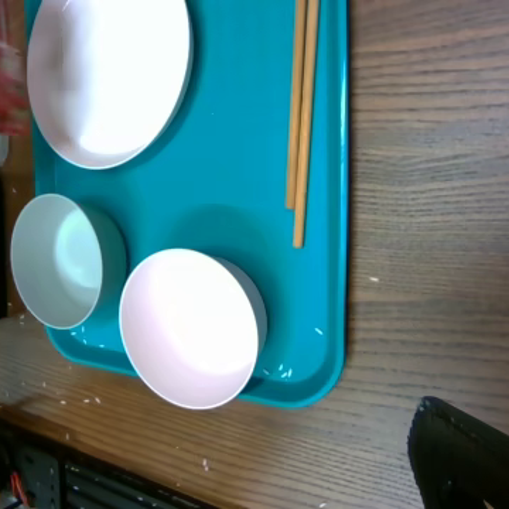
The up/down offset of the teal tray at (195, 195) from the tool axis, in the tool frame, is 4 centimeters down.
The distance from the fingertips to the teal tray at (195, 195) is 29 centimeters.
